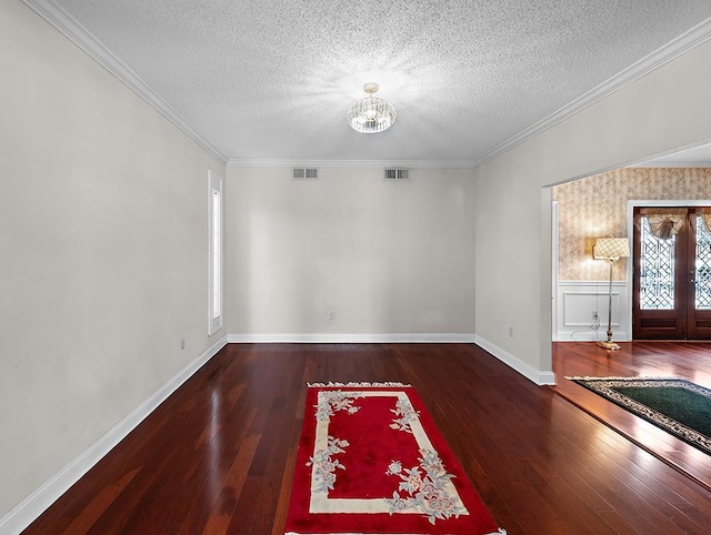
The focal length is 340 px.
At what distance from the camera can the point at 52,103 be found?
1954mm

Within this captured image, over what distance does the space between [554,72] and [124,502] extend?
13.2ft

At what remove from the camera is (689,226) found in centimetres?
547

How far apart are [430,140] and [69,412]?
422 cm

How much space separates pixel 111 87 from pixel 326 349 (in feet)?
12.4

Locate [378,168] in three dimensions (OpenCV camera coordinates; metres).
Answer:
(0.35, -1.52, 5.20)

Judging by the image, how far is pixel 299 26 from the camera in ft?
6.74

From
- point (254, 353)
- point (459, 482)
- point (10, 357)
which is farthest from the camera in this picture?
point (254, 353)

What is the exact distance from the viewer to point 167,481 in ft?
6.83

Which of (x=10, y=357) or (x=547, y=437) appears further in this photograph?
(x=547, y=437)

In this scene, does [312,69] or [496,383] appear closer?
[312,69]

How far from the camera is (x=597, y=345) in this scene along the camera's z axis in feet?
17.1

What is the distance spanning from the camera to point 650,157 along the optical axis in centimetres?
245

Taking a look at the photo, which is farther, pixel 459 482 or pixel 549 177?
pixel 549 177

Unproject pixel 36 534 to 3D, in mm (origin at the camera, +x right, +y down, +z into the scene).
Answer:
(-1586, 1327, 1688)

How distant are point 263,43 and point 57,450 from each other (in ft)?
9.10

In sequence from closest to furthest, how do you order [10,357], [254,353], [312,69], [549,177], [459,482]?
[10,357] < [459,482] < [312,69] < [549,177] < [254,353]

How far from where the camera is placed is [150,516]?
70.9 inches

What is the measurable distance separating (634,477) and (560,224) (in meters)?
4.21

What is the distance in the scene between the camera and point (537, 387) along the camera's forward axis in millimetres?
3594

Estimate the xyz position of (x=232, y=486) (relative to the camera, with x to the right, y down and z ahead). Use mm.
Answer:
(-733, 1310, 2029)

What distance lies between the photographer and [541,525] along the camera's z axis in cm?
174

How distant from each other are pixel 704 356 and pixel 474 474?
4.76 metres
